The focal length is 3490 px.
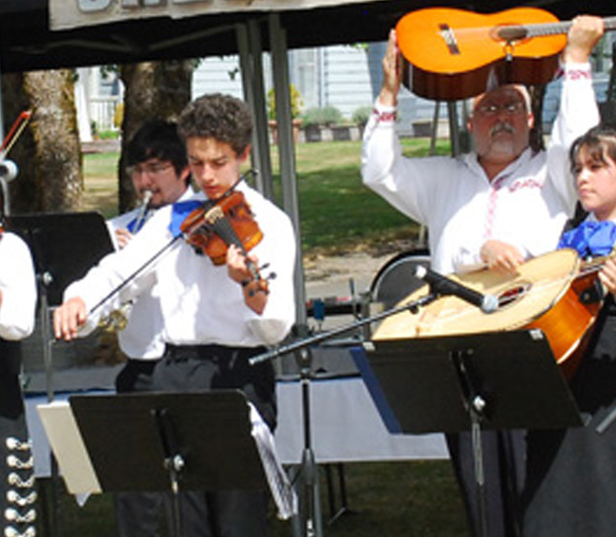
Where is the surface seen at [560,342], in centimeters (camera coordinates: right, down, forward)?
(70, 21, 978)

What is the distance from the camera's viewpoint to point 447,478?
19627 millimetres

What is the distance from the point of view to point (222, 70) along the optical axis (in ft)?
224

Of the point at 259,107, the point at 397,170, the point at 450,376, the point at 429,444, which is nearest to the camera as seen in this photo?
the point at 450,376

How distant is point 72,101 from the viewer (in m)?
26.4

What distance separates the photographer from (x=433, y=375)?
31.0 feet

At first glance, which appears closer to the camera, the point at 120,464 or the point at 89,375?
the point at 120,464

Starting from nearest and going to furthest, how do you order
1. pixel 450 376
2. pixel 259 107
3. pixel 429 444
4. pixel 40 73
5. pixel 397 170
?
pixel 450 376 → pixel 397 170 → pixel 429 444 → pixel 259 107 → pixel 40 73

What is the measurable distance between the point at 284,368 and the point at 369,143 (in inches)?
123

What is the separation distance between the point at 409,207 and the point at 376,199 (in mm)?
35000

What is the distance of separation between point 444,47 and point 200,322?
50.9 inches

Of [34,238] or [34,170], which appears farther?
[34,170]

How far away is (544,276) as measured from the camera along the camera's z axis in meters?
9.96

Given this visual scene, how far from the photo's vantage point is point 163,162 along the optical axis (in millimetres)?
13080

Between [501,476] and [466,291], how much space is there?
273 cm

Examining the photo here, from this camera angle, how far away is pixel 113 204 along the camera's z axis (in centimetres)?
4655

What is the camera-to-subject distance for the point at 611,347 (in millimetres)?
10255

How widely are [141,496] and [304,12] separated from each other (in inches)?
162

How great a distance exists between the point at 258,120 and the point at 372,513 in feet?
7.98

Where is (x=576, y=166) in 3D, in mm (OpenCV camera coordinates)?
(781, -296, 10199)

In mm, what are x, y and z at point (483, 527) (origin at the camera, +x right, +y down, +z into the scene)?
(485, 717, 9664)

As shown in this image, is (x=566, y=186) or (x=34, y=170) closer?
(x=566, y=186)

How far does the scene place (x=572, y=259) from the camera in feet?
32.4
